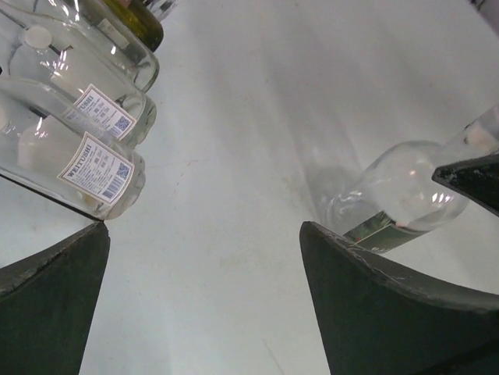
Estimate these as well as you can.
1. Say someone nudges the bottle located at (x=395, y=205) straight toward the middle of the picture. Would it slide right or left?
left
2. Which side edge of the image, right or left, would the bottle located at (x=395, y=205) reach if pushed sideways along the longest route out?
left
